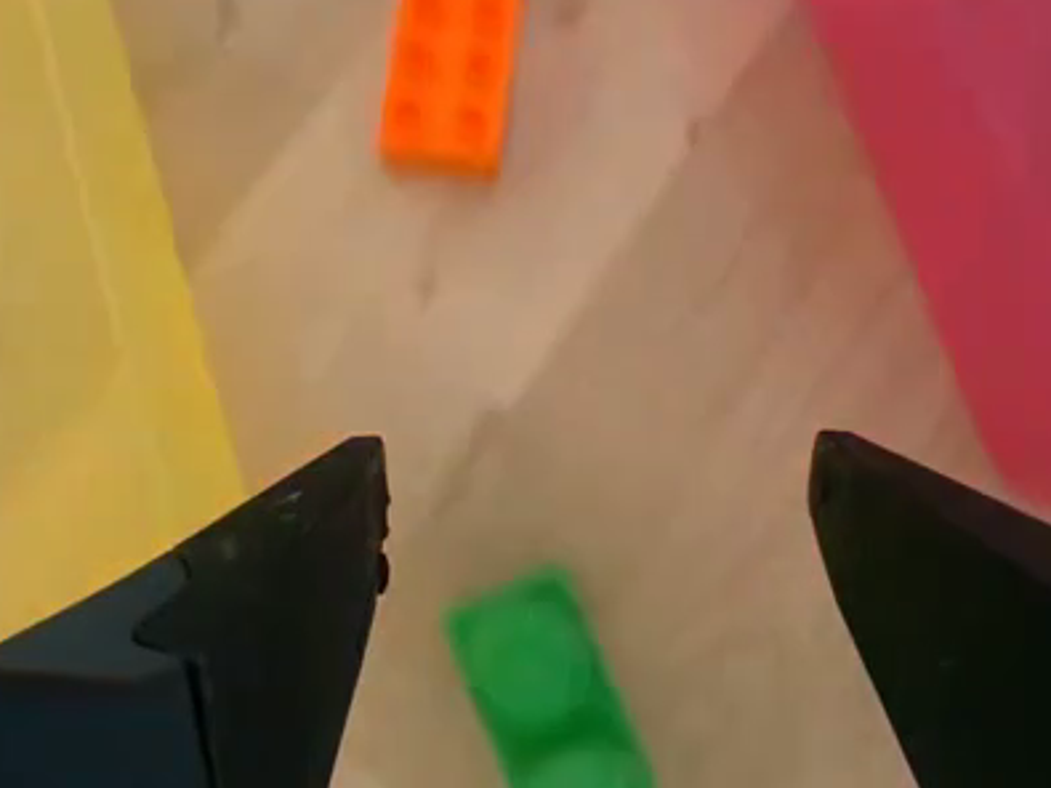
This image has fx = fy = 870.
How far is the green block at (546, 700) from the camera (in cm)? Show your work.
Real span ~ 2.9 cm
Opposite edges: (484, 727), (607, 675)
Apparent span = sqrt((607 - 484)**2 + (727 - 675)**2) = 134 px
Depth = focal length * real span / apparent span = 870 * 2.9 / 134 = 18.8 cm
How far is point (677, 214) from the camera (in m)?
0.234
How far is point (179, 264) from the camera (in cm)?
23.1
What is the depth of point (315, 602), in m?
0.078
